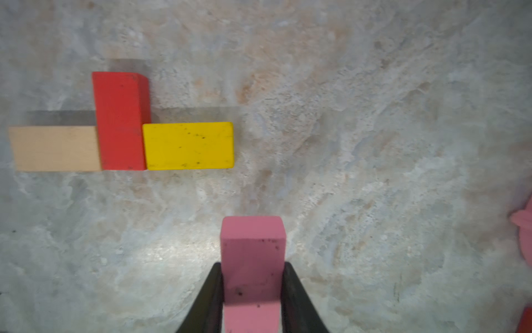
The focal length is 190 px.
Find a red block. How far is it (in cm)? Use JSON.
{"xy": [120, 89], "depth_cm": 12.3}
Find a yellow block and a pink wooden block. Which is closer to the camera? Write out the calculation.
Yellow block: pixel (192, 144), depth ≈ 13.0 cm
Pink wooden block: pixel (252, 236), depth ≈ 7.8 cm
Compare the depths: 7.8 < 13.0
Closer: pink wooden block
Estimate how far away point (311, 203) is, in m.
0.156
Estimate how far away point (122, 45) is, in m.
0.132
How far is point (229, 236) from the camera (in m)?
0.079
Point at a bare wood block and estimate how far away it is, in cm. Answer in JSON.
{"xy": [48, 148], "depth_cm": 12.8}
